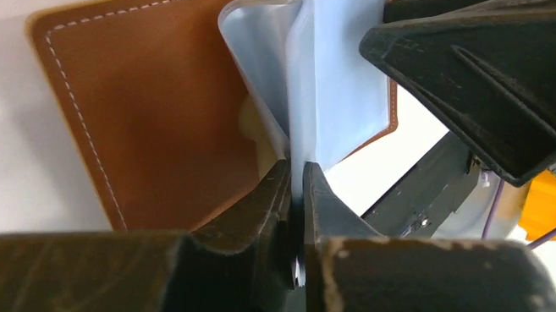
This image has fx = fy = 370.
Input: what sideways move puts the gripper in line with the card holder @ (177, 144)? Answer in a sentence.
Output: The sideways correction needed to align the end effector with the card holder @ (177, 144) is 4.2 cm to the left.
